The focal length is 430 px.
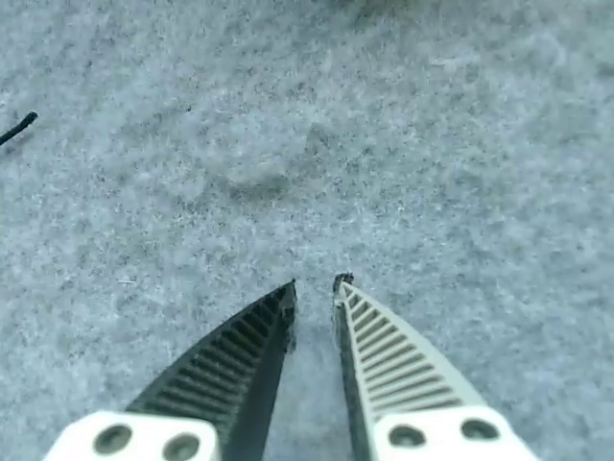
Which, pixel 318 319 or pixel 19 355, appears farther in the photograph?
pixel 19 355

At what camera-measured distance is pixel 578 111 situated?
0.12 m

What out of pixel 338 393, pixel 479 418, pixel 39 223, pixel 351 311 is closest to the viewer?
pixel 479 418

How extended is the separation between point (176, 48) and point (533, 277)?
0.14m

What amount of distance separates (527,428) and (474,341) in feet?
0.09

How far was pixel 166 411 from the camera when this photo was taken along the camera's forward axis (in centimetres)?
8.4

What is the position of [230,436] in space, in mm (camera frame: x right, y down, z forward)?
(-14, 37, 79)

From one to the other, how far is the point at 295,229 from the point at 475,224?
0.06m

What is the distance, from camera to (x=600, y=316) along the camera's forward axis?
0.12 meters

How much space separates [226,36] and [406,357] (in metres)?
0.12

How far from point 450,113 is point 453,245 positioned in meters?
0.04

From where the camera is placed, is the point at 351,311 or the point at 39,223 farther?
the point at 39,223

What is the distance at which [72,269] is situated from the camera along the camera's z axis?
163 mm

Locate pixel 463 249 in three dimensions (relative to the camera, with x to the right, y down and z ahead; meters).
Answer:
(0.046, 0.006, 0.128)

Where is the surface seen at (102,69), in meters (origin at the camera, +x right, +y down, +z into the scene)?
(-0.076, -0.060, 0.163)

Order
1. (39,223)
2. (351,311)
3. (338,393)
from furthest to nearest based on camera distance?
(39,223) > (338,393) > (351,311)

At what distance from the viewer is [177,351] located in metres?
0.15

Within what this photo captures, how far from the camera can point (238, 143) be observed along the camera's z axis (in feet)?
0.48

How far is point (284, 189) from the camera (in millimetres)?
143

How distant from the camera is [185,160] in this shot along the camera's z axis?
0.500 feet

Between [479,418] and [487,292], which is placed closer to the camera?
[479,418]

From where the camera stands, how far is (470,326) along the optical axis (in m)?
0.13
